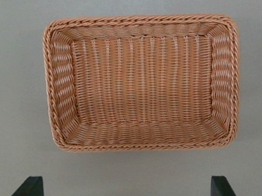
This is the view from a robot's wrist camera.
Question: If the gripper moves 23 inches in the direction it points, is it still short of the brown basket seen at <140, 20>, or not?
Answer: no

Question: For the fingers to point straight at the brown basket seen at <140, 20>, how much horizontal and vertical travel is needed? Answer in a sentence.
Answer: 0.0 inches right and 5.1 inches up should do it.

